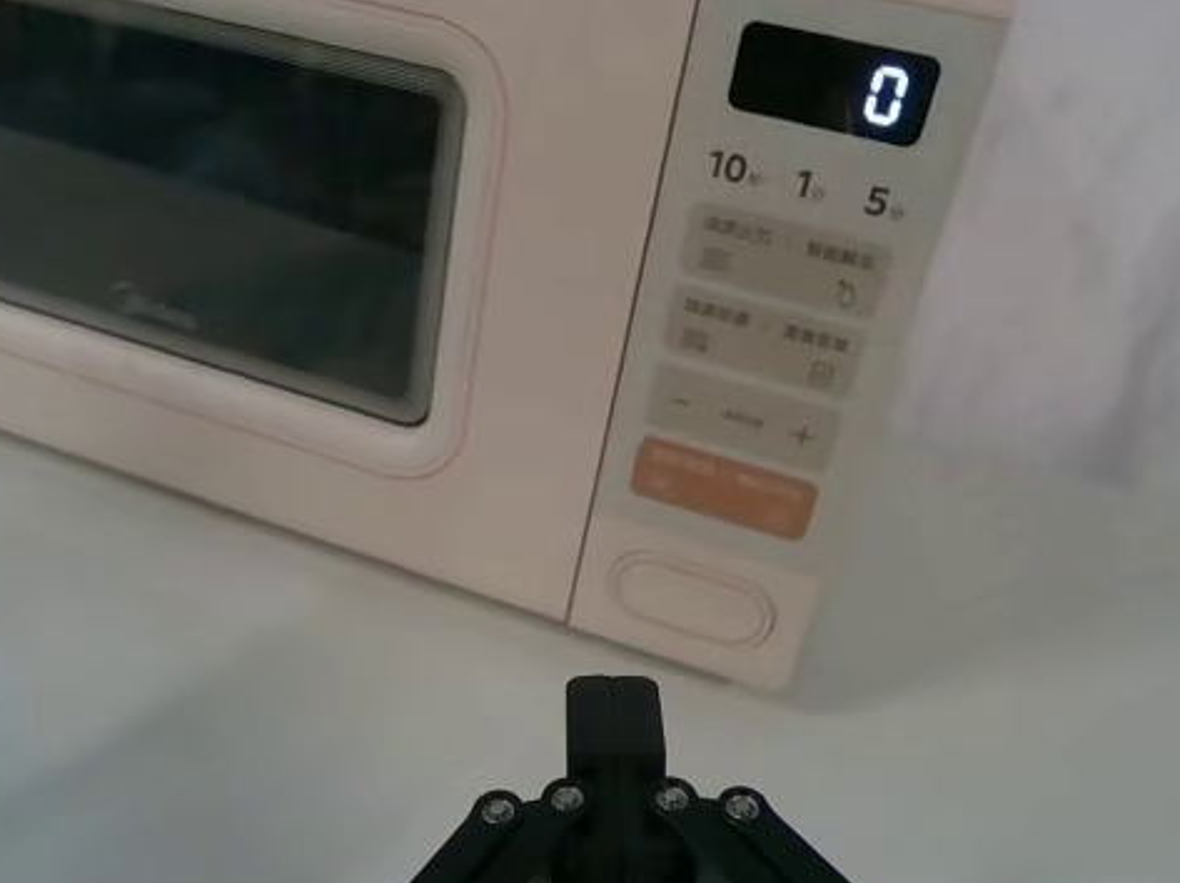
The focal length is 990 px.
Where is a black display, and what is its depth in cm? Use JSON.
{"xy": [817, 81], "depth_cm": 26.2}
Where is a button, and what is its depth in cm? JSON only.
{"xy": [667, 592], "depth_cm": 33.7}
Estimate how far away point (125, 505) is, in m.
0.393
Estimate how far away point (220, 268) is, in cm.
34.9
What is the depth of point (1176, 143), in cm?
54.9
